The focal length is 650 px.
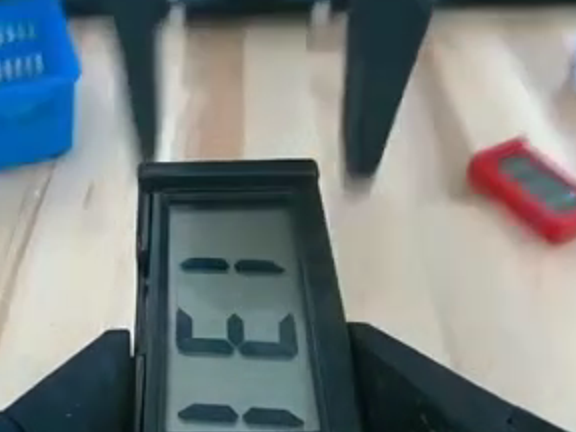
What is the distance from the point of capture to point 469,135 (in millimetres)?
406

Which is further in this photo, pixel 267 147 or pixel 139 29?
pixel 267 147

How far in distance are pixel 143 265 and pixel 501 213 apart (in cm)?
28.2

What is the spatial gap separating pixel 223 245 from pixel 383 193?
0.856 ft

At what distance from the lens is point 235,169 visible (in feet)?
0.396

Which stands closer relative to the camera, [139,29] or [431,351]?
[139,29]

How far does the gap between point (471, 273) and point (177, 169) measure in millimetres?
234

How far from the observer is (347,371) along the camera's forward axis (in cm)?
9.7

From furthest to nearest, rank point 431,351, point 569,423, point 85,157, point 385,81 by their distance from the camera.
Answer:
1. point 85,157
2. point 431,351
3. point 569,423
4. point 385,81

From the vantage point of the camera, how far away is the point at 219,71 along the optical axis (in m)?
0.450

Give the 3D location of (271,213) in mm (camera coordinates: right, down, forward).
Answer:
(-3, 0, 118)

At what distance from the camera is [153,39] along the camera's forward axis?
133 mm

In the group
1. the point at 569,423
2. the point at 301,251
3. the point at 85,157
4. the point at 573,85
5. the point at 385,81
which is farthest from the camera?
the point at 573,85

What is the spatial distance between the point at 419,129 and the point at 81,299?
22.6 centimetres

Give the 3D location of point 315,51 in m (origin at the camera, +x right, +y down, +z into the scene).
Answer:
(0.017, -0.117, 0.473)

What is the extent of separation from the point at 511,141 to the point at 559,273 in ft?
0.271

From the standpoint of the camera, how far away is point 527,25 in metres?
0.506

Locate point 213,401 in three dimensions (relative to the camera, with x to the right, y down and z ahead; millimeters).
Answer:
(-11, 26, 91)

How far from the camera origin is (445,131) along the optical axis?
1.340 feet

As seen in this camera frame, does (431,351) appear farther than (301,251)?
Yes

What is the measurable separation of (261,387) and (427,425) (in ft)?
0.082

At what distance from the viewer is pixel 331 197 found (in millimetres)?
361

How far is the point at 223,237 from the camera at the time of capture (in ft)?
0.372
